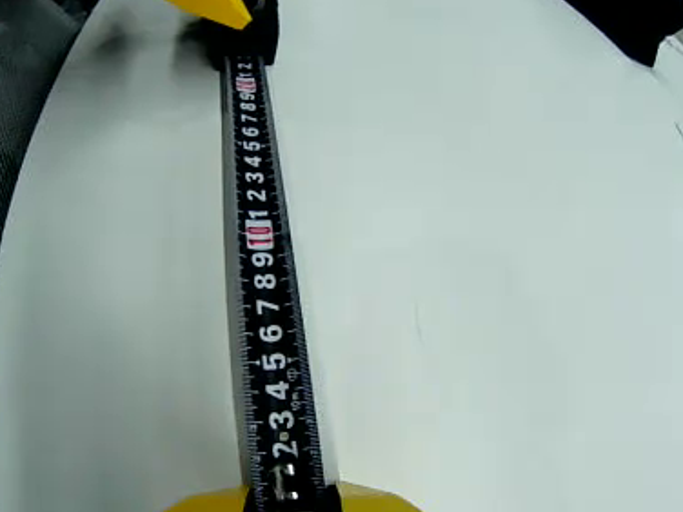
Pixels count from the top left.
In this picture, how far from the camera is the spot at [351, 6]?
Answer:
26.3 centimeters
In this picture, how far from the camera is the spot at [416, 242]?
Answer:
16.3 centimeters
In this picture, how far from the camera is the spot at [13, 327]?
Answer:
12.4 centimeters
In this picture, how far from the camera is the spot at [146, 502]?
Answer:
10.3 centimeters
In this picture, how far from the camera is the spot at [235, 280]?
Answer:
13.9 centimeters
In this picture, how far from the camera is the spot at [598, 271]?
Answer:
17.2 centimeters
